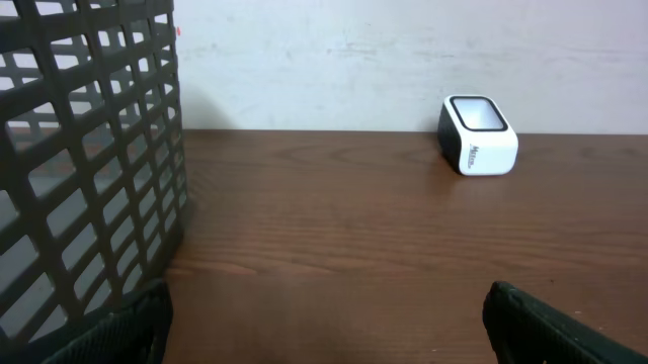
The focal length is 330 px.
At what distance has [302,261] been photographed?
1.090ft

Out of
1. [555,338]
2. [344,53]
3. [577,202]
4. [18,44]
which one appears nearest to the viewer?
[555,338]

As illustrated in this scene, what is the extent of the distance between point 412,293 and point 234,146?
374mm

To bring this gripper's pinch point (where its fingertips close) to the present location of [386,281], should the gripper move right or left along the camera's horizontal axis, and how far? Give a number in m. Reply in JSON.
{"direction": "right", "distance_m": 0.058}

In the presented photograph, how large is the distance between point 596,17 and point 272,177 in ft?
1.905

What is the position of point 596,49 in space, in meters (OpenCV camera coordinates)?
(0.461, -0.229, 0.555)

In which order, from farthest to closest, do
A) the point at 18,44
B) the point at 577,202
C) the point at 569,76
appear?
the point at 569,76, the point at 577,202, the point at 18,44

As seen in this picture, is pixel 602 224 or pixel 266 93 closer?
pixel 602 224

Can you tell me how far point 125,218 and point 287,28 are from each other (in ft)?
1.325

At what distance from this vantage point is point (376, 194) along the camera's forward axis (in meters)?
0.437

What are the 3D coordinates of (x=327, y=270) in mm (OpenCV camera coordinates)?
(1, 86, 323)

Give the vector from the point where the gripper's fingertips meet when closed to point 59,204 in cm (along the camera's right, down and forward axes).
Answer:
(-12.5, -2.3, 5.8)

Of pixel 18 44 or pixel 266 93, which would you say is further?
pixel 266 93

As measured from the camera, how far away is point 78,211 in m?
0.175

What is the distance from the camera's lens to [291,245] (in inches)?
13.79

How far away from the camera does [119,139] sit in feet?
0.656

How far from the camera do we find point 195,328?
0.868ft

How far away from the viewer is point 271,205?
1.344 feet

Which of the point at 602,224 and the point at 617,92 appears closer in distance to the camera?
the point at 602,224

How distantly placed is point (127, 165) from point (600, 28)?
0.712 metres

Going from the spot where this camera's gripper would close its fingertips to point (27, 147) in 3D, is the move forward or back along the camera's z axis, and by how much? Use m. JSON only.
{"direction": "forward", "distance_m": 0.039}

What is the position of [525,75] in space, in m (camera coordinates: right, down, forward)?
(0.351, -0.189, 0.573)

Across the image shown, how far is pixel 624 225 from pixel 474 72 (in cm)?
31.6

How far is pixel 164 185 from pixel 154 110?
2.61 inches

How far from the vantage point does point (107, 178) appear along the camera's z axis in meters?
0.193

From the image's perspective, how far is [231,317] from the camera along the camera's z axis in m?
0.274

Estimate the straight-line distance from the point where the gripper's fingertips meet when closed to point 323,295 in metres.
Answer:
0.212
